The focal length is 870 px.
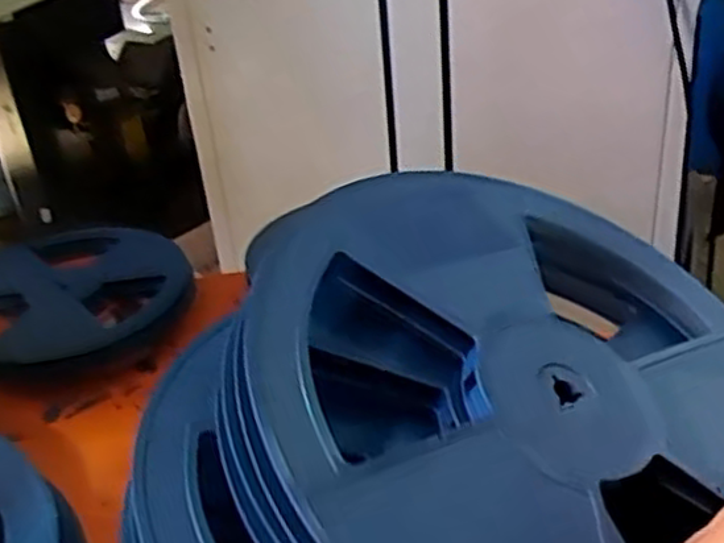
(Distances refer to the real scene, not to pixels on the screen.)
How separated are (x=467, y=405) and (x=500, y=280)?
3.74 inches

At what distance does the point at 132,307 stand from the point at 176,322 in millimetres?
69

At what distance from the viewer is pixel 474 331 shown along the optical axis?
448mm

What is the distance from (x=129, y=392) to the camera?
3.348ft

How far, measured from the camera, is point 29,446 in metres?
0.932

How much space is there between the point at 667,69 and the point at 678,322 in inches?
26.23

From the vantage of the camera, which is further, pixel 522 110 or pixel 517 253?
pixel 522 110

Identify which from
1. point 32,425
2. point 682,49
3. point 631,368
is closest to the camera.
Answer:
point 631,368

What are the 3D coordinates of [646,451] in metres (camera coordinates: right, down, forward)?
(0.139, 0.088, 0.428)

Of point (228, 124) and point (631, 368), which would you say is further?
point (228, 124)

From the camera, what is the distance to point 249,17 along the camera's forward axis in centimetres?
130.4

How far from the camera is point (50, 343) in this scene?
3.310 feet

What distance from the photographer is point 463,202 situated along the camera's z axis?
1.746 ft

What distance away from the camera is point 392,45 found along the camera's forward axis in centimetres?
118.3

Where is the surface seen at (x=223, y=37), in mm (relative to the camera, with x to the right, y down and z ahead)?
(-214, -363, 1340)

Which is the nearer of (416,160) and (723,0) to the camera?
(723,0)

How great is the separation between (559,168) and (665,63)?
0.181 meters

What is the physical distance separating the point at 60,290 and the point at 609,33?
76.0 cm

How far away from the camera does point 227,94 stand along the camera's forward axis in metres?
1.435

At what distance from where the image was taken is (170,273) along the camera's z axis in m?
1.133

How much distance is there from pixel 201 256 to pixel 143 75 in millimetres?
596

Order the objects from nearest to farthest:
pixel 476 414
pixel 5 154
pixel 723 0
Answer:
pixel 476 414 < pixel 723 0 < pixel 5 154

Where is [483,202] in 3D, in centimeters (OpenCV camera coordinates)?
(7.5, -4.3, 53.6)
